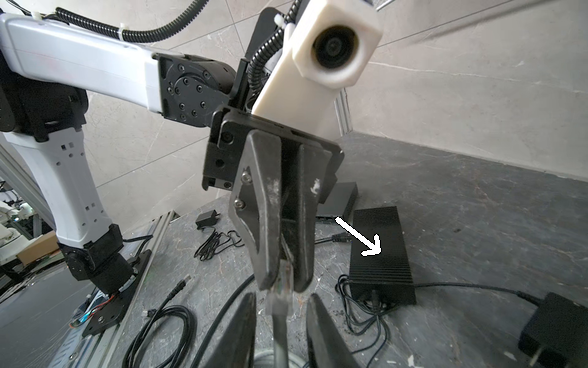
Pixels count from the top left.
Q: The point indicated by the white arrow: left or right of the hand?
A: right
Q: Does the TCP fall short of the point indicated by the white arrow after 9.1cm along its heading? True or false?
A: True
